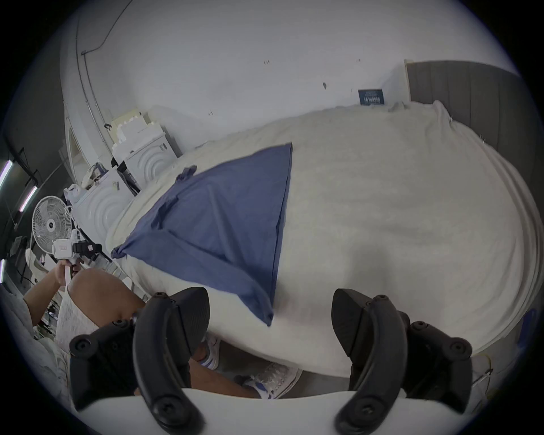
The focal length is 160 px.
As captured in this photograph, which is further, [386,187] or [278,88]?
[278,88]

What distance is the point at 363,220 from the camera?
8.32 inches

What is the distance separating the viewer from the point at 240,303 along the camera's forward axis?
0.19 meters

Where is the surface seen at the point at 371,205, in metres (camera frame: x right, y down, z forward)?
(0.158, -0.020, 0.224)

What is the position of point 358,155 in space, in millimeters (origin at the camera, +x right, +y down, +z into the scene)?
(207, -148, 330)

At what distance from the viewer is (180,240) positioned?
0.31 m

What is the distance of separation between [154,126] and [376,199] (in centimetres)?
196.5

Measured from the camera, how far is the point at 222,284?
0.673 feet

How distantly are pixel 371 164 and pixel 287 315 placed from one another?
0.33 metres

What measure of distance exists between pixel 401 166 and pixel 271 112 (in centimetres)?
109.5

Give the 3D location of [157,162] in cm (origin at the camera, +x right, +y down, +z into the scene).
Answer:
(-113.5, -54.8, 126.6)

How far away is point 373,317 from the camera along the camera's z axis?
0.185ft

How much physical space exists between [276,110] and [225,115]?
1.522ft

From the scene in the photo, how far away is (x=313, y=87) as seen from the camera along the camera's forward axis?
2.767 ft

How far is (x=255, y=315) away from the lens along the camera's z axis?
0.545 feet

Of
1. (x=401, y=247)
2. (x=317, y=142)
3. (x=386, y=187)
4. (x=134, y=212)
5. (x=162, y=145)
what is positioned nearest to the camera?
(x=401, y=247)

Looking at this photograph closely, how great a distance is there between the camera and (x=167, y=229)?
37.2 centimetres

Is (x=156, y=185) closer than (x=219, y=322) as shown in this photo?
No

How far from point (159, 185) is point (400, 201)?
3.535 feet

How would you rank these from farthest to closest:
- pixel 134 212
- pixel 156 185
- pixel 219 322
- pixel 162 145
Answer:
pixel 162 145 > pixel 156 185 > pixel 134 212 > pixel 219 322

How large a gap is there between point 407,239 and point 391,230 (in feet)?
0.09

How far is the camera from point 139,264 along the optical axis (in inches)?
12.91
